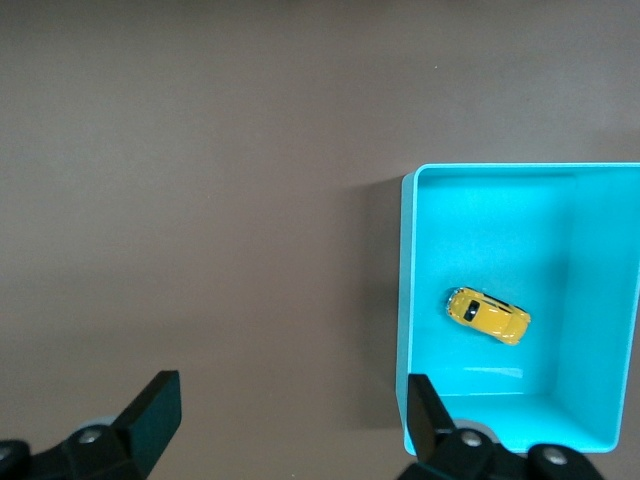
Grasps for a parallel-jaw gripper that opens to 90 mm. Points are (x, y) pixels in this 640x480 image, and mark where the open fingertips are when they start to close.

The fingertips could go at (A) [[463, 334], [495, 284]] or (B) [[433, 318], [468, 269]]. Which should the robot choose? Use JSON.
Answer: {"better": "A", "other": "slips"}

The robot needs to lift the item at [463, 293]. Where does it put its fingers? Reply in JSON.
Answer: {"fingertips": [[473, 333], [496, 289]]}

